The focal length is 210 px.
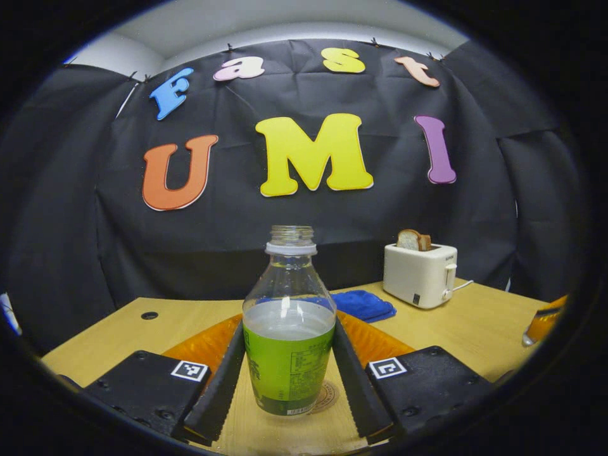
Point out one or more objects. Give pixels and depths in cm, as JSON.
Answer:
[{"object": "bottle", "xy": [289, 329], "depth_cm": 9.4}]

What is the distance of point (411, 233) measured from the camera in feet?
1.558

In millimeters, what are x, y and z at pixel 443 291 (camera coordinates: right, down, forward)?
(328, 161, 370)

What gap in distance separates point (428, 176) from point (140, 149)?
40.91 inches

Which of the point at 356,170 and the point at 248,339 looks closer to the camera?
the point at 248,339

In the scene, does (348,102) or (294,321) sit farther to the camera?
(348,102)

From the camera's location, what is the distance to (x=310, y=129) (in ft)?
1.813

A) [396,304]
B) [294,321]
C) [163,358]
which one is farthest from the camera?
[396,304]

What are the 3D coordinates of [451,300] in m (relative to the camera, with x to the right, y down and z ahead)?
(0.394, 0.209, 0.397)

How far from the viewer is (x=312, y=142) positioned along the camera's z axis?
0.551 m

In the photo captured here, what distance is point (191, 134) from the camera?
1.812 ft

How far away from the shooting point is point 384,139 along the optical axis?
1.849 feet

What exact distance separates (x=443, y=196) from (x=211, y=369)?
2.538ft

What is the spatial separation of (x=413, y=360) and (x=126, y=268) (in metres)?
0.833

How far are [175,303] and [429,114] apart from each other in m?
1.185

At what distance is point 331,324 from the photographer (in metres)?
0.107

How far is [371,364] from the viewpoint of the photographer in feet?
0.212

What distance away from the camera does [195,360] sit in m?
0.068
